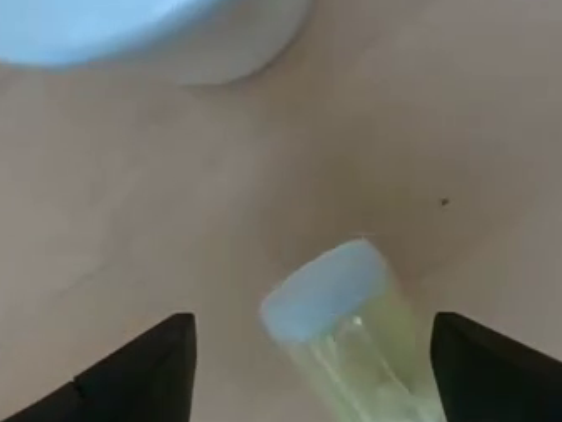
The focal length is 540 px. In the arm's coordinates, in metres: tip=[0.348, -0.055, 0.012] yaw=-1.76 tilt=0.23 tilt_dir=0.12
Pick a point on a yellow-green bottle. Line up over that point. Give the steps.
Yellow-green bottle: pixel (339, 319)
Going straight down, the gripper lands at: (309, 328)
Gap right in the image ≈ 0.007 m
Gap up in the image ≈ 0.002 m
Image right, in the arm's axes = (cos(yaw), sin(yaw)) = (cos(-1.76), sin(-1.76)) = (-0.188, -0.982)
Image up, in the arm's axes = (-sin(yaw), cos(yaw)) = (0.982, -0.188)
Move = gap right × image right + gap up × image up = 0.007 × (-0.188, -0.982) + 0.002 × (0.982, -0.188) = (0.001, -0.007) m
Target = tip + move = (0.348, -0.055) + (0.001, -0.007) = (0.349, -0.062) m
Length of the move = √(0.001² + (-0.007)²) = 0.007 m
Already lined up (within 0.02 m)? 0.007 < 0.02, so yes
